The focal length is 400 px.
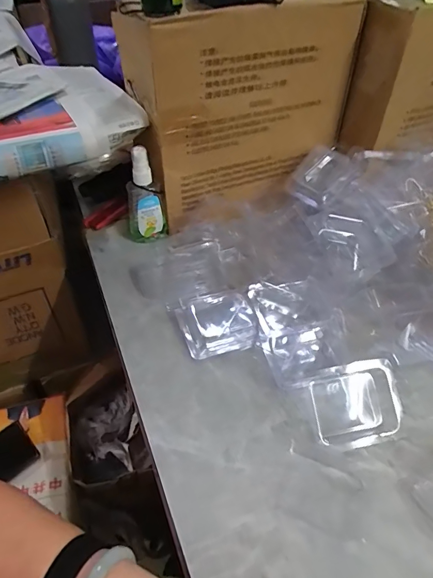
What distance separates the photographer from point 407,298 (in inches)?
18.33

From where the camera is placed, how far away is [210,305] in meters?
0.47

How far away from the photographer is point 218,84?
0.47m

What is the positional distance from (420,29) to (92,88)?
41.0 cm

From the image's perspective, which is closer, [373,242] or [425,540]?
[425,540]

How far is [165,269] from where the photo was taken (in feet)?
1.75

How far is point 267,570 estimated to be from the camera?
12.24 inches

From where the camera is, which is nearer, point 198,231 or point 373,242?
point 373,242

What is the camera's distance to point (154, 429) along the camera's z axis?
0.39 m

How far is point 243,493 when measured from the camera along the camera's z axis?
1.139 feet

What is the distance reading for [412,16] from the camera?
17.98 inches

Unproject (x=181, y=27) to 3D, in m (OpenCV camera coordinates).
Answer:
(-0.036, -0.269, 0.415)

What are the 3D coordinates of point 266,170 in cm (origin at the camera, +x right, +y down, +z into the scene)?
(7.4, -17.4, 59.5)

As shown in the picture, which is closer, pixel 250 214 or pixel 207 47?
pixel 207 47

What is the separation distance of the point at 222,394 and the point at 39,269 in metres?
0.37

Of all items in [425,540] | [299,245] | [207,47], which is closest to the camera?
[425,540]

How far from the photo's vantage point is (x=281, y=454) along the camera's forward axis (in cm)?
37.0

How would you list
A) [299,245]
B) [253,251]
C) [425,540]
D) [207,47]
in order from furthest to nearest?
[253,251]
[299,245]
[207,47]
[425,540]

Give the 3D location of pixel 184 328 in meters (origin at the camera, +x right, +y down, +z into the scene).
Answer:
(-0.037, 0.045, 0.466)

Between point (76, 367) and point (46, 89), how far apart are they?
0.52 meters

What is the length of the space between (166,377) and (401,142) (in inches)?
18.25

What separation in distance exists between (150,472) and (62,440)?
6.01 inches

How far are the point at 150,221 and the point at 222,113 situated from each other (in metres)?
0.17
